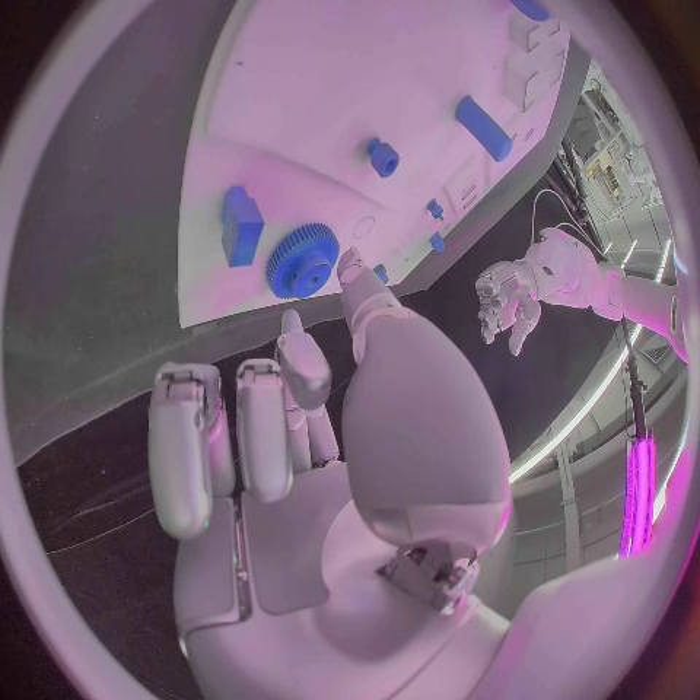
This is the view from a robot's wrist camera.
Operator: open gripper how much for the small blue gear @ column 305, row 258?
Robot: Approx. 5.6 cm
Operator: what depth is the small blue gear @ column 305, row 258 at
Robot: Approx. 13.1 cm
